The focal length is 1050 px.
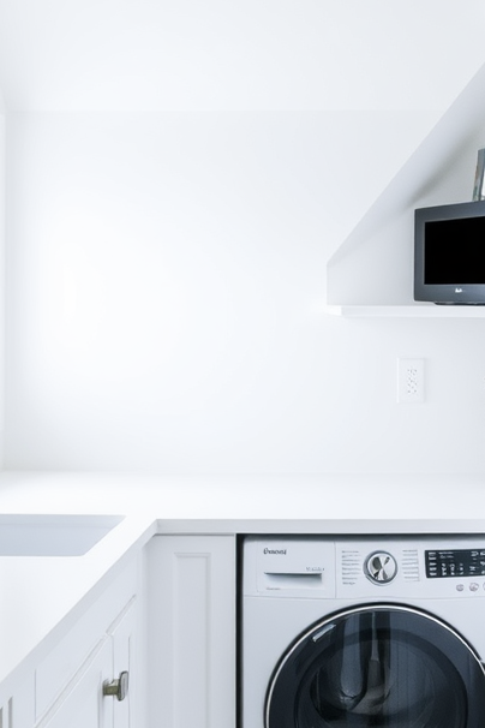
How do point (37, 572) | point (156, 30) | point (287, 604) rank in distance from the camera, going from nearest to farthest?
point (37, 572) → point (287, 604) → point (156, 30)

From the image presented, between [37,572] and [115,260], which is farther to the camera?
[115,260]

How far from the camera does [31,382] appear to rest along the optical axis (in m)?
3.05

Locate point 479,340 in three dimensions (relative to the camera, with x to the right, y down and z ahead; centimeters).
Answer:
(69, -7, 302)

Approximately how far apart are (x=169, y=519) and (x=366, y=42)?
4.48ft

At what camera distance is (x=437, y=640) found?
2.33 meters

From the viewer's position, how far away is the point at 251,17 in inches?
108

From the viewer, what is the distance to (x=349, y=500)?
2595 mm

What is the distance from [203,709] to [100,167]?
5.00 feet

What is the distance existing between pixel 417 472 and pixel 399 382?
0.27 m

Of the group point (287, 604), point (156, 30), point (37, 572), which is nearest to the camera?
point (37, 572)

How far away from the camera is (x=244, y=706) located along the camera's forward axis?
2.36m

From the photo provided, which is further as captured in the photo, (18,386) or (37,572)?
(18,386)

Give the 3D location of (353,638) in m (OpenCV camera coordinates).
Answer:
(0.25, 0.61, 2.34)

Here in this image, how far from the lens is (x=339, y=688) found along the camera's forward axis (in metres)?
2.34

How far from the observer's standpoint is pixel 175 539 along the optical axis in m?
2.38

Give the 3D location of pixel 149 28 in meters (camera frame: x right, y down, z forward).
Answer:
(-0.25, -0.90, 2.77)

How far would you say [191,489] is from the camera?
8.92 ft

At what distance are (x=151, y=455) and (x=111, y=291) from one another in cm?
49

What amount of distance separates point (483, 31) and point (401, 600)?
4.75ft

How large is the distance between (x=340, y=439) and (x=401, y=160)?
813 mm

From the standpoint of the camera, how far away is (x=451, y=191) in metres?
3.09
